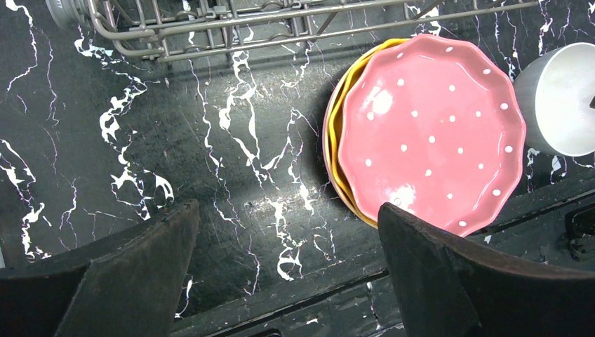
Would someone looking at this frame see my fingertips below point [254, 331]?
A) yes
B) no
B)

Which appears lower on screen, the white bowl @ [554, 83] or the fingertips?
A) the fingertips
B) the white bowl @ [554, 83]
A)

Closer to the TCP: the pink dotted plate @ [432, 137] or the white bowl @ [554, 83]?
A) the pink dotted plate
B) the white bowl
A)

